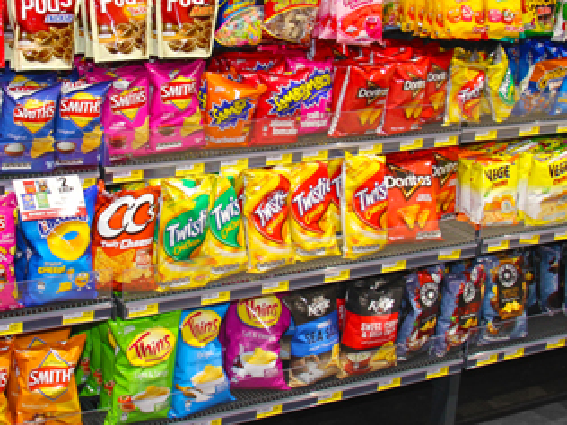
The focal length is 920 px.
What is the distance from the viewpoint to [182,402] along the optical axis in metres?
3.12

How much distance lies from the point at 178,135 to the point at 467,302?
1433mm

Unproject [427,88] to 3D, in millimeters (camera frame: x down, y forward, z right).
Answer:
(-464, 3550, 536)

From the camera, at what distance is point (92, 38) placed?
2.79 metres

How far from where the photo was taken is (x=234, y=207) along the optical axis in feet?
10.3

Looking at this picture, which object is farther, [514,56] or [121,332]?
[514,56]

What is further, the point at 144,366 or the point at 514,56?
the point at 514,56

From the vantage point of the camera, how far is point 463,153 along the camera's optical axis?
3.83 m

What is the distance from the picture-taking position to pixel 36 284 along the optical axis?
9.13 ft

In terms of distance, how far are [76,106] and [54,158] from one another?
175mm

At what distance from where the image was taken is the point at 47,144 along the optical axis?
279cm

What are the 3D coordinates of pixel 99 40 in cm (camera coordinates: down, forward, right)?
(-53, 279, -56)

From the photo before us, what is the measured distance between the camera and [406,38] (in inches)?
149

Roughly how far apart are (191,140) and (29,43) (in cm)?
65

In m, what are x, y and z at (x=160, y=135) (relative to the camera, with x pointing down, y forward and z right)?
(-0.25, 3.00, -0.40)

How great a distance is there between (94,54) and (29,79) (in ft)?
0.70

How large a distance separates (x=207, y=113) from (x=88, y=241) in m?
0.63

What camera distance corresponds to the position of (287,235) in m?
3.31

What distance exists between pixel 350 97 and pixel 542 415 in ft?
5.63

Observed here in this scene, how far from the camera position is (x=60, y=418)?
2899 millimetres

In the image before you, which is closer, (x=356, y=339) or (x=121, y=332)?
(x=121, y=332)
